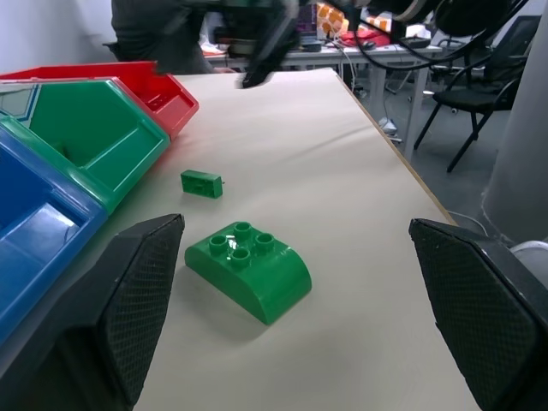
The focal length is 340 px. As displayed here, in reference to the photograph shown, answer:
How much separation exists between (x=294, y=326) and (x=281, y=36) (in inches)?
7.85

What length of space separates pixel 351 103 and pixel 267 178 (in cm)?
26.0

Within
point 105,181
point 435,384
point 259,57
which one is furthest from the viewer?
point 259,57

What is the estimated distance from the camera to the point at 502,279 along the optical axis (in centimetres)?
6.5

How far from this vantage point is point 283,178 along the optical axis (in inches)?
10.96

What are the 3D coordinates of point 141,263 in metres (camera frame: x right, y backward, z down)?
(-0.028, -0.071, 0.012)

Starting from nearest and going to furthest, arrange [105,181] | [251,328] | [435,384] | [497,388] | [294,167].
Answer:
[497,388] → [435,384] → [251,328] → [105,181] → [294,167]

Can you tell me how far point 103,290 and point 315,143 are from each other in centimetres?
30.2

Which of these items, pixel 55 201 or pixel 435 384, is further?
pixel 55 201

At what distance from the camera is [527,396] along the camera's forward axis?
0.197 feet

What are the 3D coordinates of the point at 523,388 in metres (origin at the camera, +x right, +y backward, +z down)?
(0.045, -0.060, 0.033)

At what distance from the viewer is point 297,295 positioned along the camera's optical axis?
6.32 inches

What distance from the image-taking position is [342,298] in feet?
0.535

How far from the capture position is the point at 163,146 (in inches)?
10.89

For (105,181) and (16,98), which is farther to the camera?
(16,98)

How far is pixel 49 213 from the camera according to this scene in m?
0.155

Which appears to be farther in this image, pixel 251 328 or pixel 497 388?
pixel 251 328

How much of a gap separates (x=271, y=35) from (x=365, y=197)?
13.6cm

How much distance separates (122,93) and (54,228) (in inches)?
5.96

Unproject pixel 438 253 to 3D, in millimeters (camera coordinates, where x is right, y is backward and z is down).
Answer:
(43, -87, 12)

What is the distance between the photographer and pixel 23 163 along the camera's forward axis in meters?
0.157

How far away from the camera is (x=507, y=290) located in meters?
0.063

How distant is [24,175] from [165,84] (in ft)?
0.791
